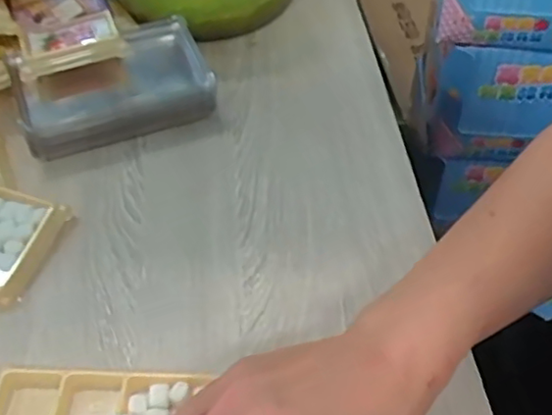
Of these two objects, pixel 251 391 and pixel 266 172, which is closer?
pixel 251 391

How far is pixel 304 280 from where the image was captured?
0.395 metres

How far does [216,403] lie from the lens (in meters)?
0.277

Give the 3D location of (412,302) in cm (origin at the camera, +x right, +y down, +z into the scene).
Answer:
(6.5, 4.5, 29.8)

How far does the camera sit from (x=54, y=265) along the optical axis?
1.339 feet

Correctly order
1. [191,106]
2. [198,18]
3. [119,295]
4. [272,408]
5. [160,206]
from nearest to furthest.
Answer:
[272,408], [119,295], [160,206], [191,106], [198,18]

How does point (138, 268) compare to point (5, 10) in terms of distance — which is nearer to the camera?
point (138, 268)

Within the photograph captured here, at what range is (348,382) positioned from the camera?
264 millimetres

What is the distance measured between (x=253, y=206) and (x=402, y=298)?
16.2 cm

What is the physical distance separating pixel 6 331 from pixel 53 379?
49 millimetres

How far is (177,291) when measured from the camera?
0.391 m

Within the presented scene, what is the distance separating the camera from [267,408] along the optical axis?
0.252 meters

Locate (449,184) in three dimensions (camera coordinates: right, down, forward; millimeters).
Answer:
(184, -24, 662)

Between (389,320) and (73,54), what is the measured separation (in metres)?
0.309

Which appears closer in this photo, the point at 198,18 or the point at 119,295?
the point at 119,295

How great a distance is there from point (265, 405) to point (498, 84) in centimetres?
41.4

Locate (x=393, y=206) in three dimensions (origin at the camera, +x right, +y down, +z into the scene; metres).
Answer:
(0.081, -0.001, 0.433)

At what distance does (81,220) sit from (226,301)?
0.120 m

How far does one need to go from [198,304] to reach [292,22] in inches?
11.71

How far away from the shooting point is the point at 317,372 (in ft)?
0.891

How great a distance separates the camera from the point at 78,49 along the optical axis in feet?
1.508

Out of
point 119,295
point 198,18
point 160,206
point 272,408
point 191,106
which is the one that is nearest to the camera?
point 272,408

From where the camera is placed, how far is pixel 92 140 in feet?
1.533
